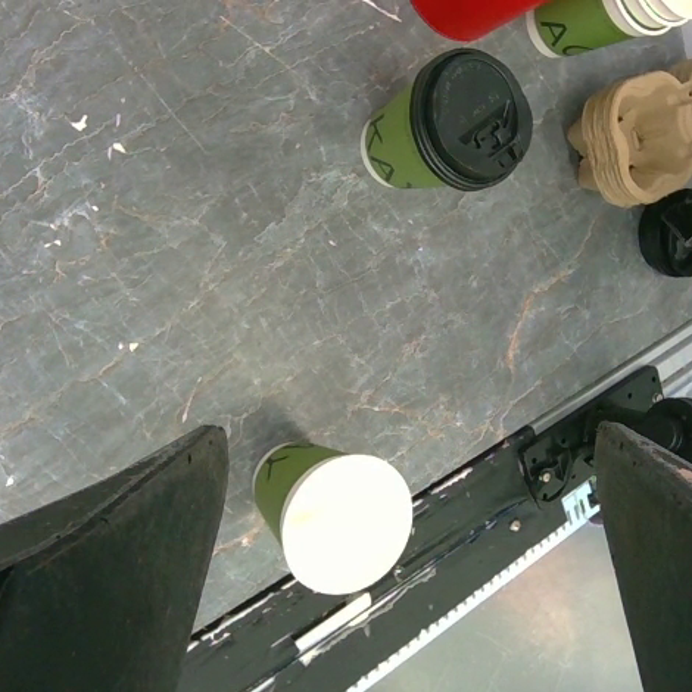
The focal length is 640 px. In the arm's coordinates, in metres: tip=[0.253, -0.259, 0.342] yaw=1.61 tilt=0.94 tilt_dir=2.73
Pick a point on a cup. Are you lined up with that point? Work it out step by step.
Cup: at (334, 507)
Spot straight below the gripper: (162, 356)
Error right in the picture ≈ 0.080 m
Error up in the picture ≈ -0.089 m
Picture right, in the arm's axes = (cos(yaw), sin(yaw)) = (cos(1.61), sin(1.61)) = (-0.039, 0.999)
Picture up, in the arm's axes = (-sin(yaw), cos(yaw)) = (-0.999, -0.039)
Move = error right · picture right + error up · picture up = 0.080 · (-0.039, 0.999) + (-0.089) · (-0.999, -0.039) = (0.086, 0.083) m
New position = tip + move = (0.253, -0.259) + (0.086, 0.083) = (0.339, -0.176) m
Length of the move = √(0.086² + 0.083²) = 0.120 m
Lined up (within 0.02 m)? 0.120 ≥ 0.02, so no
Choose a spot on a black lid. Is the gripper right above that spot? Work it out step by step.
Black lid: at (468, 103)
Spot straight below the gripper: (162, 356)
Error right in the picture ≈ 0.169 m
Error up in the picture ≈ 0.162 m
Picture right, in the arm's axes = (cos(yaw), sin(yaw)) = (cos(1.61), sin(1.61)) = (-0.039, 0.999)
Picture up, in the arm's axes = (-sin(yaw), cos(yaw)) = (-0.999, -0.039)
Move = error right · picture right + error up · picture up = 0.169 · (-0.039, 0.999) + 0.162 · (-0.999, -0.039) = (-0.168, 0.163) m
New position = tip + move = (0.253, -0.259) + (-0.168, 0.163) = (0.085, -0.096) m
Length of the move = √((-0.168)² + 0.163²) = 0.234 m
Lined up (within 0.02 m)? 0.234 ≥ 0.02, so no
